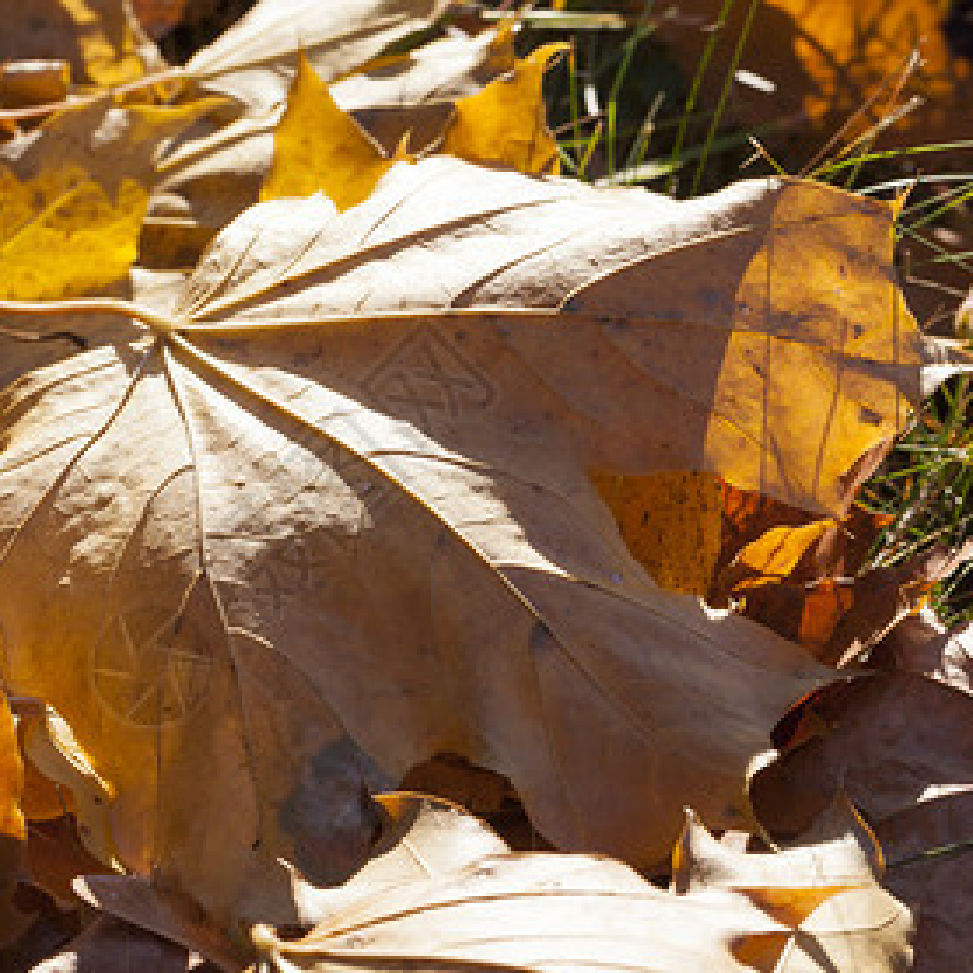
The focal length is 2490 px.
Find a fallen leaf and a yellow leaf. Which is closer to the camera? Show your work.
Fallen leaf: at (425, 509), depth ≈ 34.2 cm
Yellow leaf: at (54, 232), depth ≈ 40.9 cm
Depths: 34.2 < 40.9
Answer: fallen leaf
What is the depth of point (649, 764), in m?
0.331
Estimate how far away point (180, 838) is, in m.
0.338
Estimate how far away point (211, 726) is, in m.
0.339
